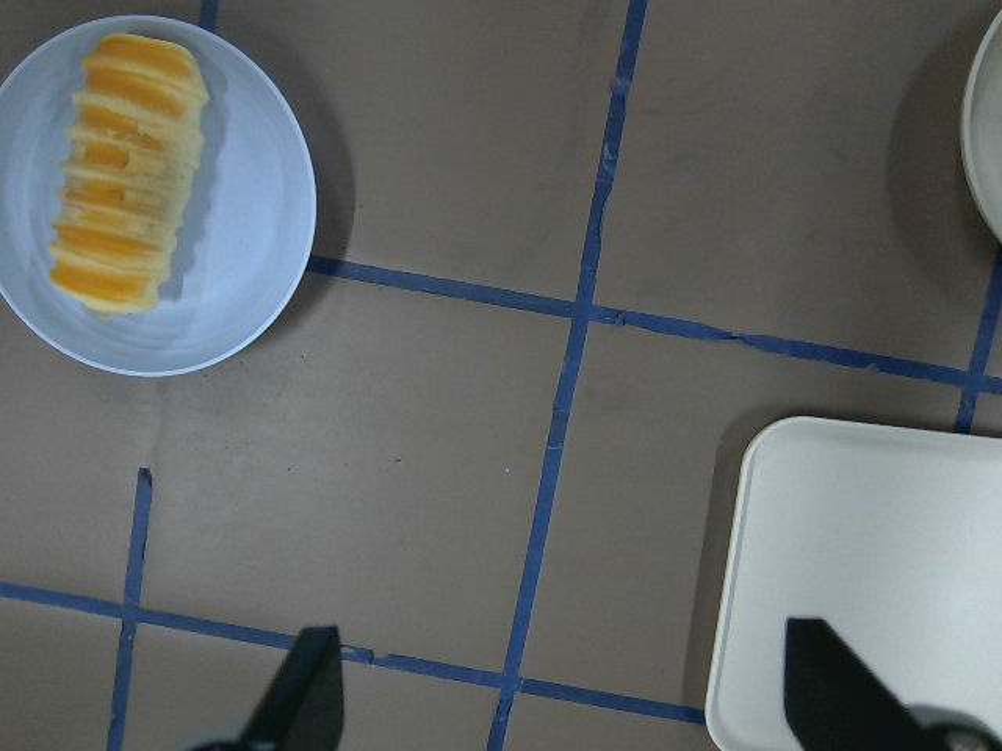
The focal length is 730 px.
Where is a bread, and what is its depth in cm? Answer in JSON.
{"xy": [136, 140], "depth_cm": 38.4}
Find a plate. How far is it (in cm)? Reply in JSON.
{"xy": [245, 235], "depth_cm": 42.8}
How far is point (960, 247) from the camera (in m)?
0.42
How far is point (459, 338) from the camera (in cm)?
43.5
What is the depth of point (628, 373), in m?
0.43
